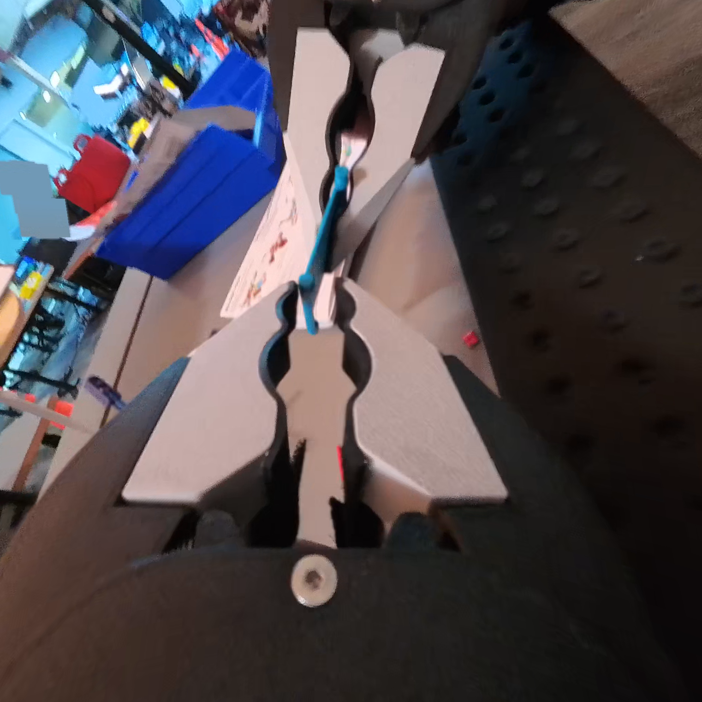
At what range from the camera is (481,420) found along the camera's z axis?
0.265 feet

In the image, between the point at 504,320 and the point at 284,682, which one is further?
the point at 504,320

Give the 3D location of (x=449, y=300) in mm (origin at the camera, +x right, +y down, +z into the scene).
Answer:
(56, -30, 220)

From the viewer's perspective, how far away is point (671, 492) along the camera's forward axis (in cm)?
12.3

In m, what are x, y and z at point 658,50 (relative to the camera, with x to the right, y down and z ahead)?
(0.887, -0.876, 1.100)

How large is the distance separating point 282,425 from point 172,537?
27 mm

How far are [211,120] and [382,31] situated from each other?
1.157 feet

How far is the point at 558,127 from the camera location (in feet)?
0.639

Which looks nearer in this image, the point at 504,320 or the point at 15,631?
the point at 15,631

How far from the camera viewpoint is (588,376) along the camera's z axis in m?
0.147

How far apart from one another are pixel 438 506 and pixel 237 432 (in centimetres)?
3.9

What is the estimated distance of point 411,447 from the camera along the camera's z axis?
0.074 m

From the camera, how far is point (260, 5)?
4.346 ft

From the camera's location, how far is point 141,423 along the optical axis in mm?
74

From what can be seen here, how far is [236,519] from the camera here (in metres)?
0.071

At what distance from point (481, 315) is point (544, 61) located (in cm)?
16.5

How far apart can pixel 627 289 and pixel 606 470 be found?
67 mm

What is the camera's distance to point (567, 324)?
0.157 metres

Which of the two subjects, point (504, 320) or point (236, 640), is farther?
point (504, 320)

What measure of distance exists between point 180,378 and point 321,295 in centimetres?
19.4

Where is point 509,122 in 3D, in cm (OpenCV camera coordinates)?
(9.2, -13.4, 21.7)
